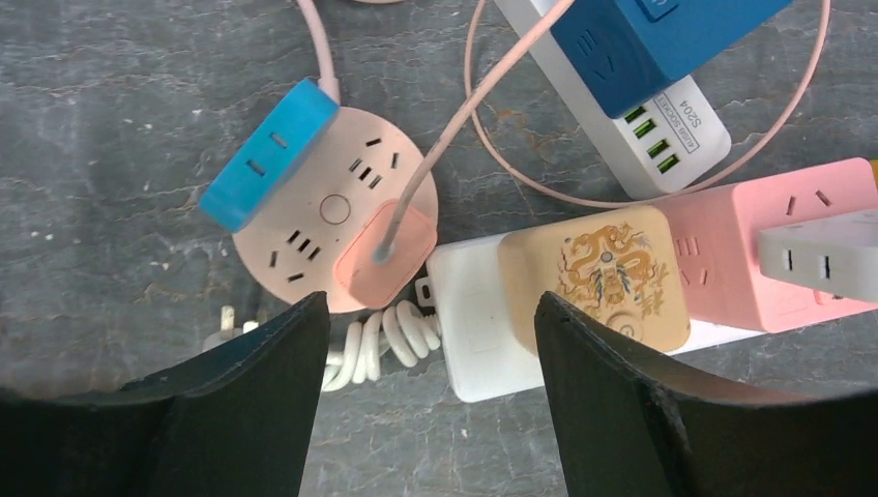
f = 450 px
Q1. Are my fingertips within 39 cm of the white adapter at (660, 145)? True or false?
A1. True

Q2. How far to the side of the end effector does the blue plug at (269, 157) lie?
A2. Left: 58 mm

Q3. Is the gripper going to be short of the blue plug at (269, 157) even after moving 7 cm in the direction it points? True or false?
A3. False

